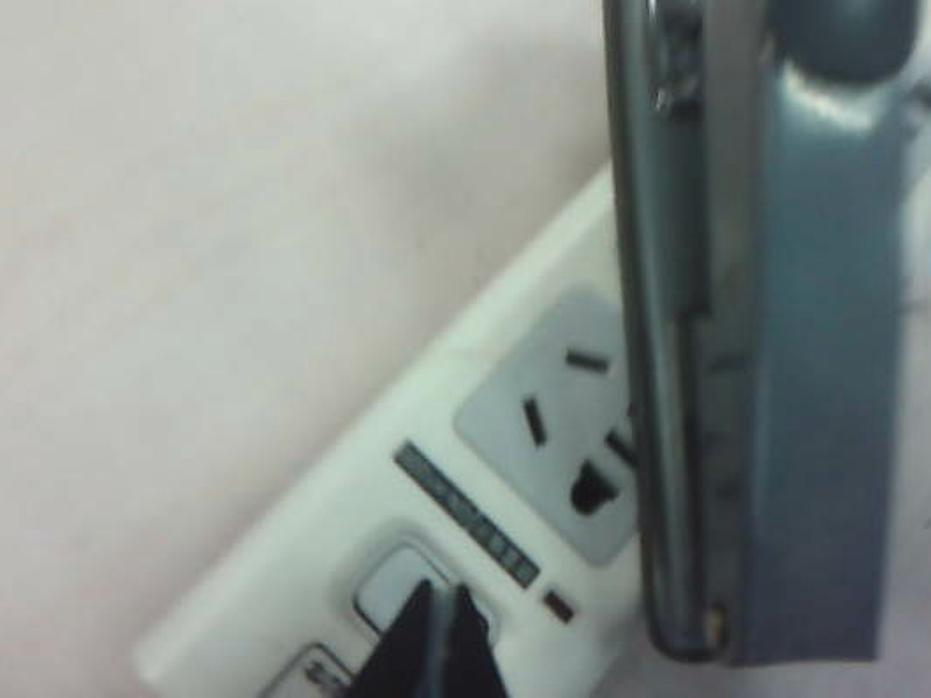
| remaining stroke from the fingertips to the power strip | 0.031 m |
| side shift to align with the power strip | 0.003 m to the right |
